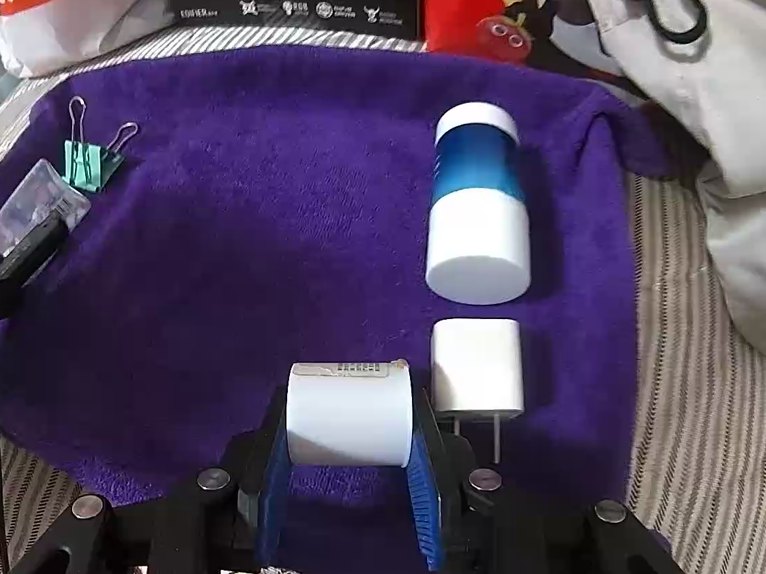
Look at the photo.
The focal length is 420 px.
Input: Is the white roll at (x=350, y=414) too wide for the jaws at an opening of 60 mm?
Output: No
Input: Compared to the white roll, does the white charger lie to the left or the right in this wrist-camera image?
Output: right
